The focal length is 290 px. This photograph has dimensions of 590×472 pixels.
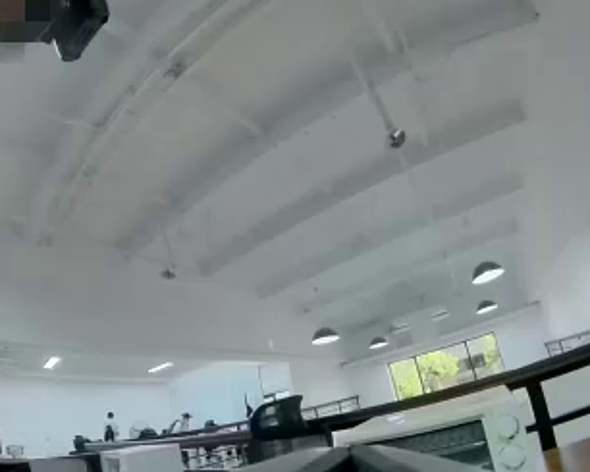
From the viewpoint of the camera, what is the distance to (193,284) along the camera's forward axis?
491.3cm

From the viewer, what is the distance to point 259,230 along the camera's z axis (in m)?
4.493

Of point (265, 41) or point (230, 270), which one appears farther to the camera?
point (230, 270)

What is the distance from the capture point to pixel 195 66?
2133 mm

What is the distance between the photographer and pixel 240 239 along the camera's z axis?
4606 millimetres

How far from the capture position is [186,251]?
4492 mm

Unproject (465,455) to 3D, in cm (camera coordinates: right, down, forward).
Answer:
(34.4, 44.6, 41.9)

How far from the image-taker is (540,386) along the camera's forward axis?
2.315 feet

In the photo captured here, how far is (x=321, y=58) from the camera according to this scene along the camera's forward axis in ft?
8.214

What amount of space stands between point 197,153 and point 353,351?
15.018 feet

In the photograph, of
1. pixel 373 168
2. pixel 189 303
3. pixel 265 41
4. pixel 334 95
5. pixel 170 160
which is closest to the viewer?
pixel 265 41

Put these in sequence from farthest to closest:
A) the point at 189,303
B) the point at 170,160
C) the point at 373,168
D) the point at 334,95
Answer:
the point at 189,303 > the point at 373,168 > the point at 170,160 > the point at 334,95

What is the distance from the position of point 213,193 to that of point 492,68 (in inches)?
133.63

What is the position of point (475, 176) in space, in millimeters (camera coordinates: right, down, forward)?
(2519, -962, 3725)

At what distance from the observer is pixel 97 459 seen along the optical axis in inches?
45.53

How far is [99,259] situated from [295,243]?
9.617 feet

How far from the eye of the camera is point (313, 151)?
3.390m

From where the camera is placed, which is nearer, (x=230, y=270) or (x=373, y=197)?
(x=373, y=197)

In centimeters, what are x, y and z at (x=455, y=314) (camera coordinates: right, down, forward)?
(318.4, 149.0, 503.3)

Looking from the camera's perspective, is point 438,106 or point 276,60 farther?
point 438,106

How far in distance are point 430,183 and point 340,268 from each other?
2.199 meters

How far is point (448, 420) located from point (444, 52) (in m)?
2.885

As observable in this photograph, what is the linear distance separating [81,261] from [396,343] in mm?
5509
